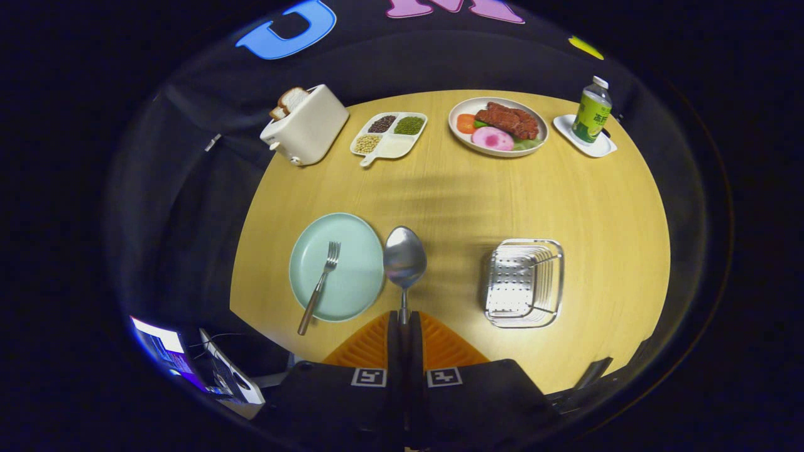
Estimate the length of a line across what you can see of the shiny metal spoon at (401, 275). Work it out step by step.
Physical size ≈ 3.0 cm
Opposite edges: (388, 279), (424, 270)
Size in pixels = sqrt((424 - 388)^2 + (279 - 270)^2) = 37 px
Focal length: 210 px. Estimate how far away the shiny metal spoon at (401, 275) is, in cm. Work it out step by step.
Distance from the camera = focal length * physical size / size in pixels = 210 * 3.0 / 37 = 17.0 cm
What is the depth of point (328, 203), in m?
0.410
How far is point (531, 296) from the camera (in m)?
0.242
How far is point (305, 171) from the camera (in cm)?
48.4
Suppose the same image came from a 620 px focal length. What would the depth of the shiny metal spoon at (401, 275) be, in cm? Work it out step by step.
Distance from the camera = focal length * physical size / size in pixels = 620 * 3.0 / 37 = 50.3 cm
